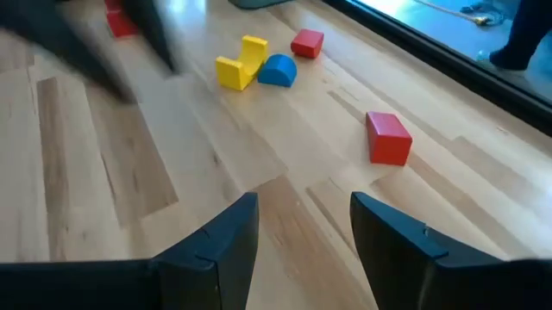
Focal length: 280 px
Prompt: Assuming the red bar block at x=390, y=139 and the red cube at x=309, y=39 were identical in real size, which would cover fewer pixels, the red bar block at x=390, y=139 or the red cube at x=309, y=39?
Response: the red cube

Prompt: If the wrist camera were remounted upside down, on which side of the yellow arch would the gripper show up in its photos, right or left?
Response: left

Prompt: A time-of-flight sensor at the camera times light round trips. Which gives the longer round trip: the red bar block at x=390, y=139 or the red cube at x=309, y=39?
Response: the red cube

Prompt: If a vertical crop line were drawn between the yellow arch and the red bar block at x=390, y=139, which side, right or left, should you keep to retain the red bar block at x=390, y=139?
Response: right

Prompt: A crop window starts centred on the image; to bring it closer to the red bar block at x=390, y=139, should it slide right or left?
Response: right

